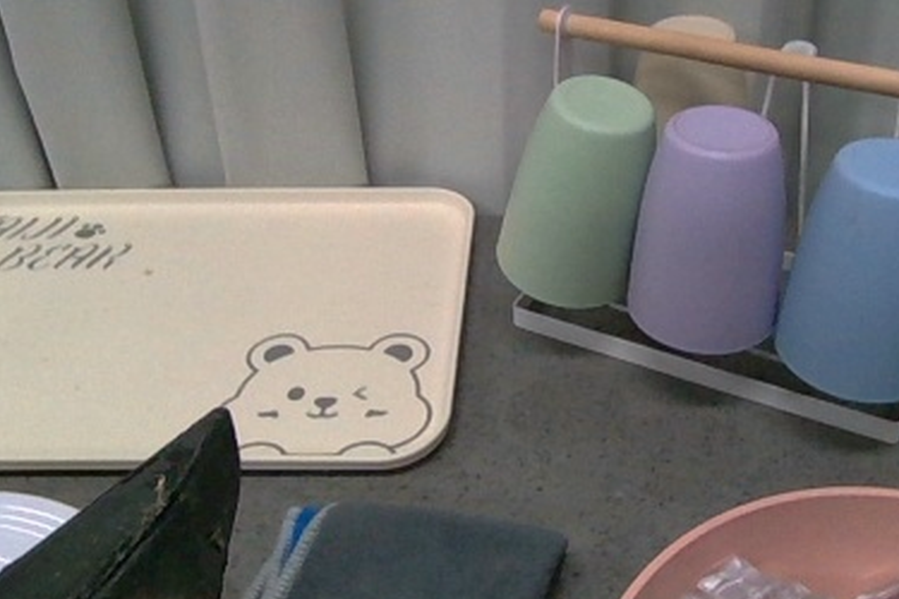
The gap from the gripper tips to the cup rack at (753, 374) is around 426 mm.
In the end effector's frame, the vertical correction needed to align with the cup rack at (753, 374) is 256 mm down.
